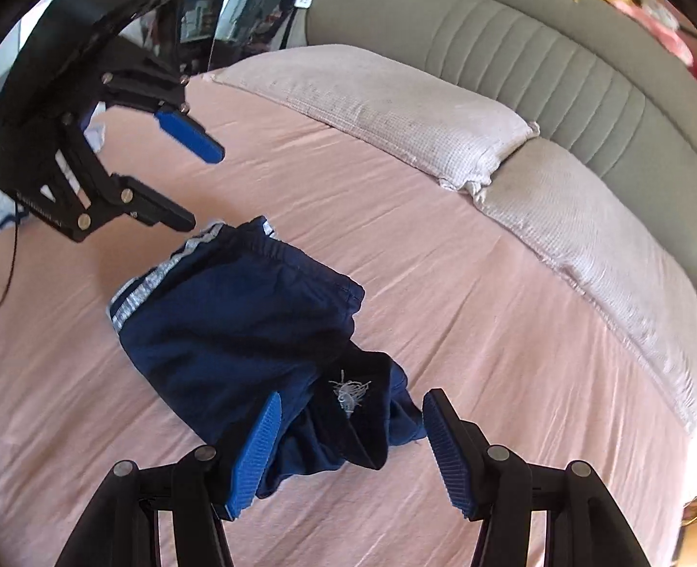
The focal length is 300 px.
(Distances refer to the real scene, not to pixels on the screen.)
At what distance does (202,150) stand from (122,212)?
75 millimetres

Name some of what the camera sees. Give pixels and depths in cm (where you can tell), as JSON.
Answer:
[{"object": "shorts", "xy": [238, 328], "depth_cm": 17.5}, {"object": "dark cable", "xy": [12, 267]}]

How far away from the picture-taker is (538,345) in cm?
26.9

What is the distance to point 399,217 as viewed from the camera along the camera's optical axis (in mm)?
331

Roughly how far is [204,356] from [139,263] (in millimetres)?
141

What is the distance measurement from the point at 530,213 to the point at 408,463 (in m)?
0.37

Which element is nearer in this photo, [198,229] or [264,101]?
[198,229]

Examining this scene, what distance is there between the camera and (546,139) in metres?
0.55

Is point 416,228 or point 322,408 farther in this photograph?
point 416,228

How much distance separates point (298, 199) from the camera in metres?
0.32

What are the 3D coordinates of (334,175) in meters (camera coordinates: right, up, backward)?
(-0.018, 0.138, -0.364)

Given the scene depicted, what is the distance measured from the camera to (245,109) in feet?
1.53

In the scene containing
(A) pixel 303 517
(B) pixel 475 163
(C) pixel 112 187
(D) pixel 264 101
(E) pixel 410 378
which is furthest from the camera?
(D) pixel 264 101

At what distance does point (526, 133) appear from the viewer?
54.7 centimetres

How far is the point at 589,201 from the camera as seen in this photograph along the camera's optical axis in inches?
16.27

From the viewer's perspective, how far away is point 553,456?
0.619ft

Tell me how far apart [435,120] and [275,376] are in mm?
454

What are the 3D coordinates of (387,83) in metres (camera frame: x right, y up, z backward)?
(0.079, 0.432, -0.532)
